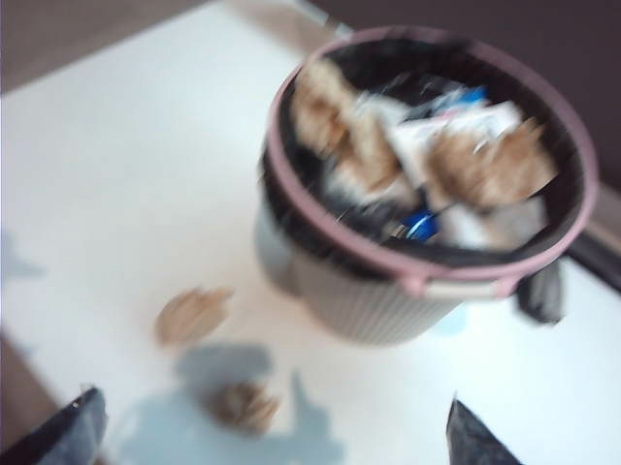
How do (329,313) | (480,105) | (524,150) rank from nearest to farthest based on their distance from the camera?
1. (524,150)
2. (480,105)
3. (329,313)

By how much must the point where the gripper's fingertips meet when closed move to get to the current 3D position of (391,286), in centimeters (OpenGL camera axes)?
(6.5, -0.4, -22.9)

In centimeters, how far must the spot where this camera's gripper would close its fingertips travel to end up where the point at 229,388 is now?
41.0

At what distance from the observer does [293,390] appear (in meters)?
0.48

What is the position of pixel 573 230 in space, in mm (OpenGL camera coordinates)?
(176, 1, -303)

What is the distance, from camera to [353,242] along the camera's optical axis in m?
0.28

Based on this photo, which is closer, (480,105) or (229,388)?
(480,105)

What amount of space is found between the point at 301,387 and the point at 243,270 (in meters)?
0.16

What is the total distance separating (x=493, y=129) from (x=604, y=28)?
0.930 ft

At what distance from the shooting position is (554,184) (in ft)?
1.14

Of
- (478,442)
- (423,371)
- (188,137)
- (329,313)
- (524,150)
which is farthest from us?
(188,137)

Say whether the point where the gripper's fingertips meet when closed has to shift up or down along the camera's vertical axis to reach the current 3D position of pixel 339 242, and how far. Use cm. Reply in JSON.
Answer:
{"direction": "up", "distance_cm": 3.0}

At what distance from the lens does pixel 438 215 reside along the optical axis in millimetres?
322

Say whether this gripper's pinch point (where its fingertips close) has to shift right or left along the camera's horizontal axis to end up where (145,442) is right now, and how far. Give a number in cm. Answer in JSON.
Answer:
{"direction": "left", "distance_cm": 16.1}

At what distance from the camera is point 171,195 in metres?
0.60

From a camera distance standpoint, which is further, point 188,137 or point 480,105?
point 188,137

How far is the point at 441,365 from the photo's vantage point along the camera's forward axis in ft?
1.67

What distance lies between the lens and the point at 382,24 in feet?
2.39

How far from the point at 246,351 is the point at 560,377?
364mm

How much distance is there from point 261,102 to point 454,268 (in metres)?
0.53

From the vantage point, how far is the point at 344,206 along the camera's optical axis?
0.32m

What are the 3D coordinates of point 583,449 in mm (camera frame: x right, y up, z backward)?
(288, -235, -474)

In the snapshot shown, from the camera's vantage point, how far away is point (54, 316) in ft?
1.64

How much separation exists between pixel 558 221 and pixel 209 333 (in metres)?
0.37

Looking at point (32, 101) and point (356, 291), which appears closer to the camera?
point (356, 291)

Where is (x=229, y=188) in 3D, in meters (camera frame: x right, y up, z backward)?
(-0.121, 0.060, -0.617)

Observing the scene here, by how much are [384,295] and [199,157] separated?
1.317ft
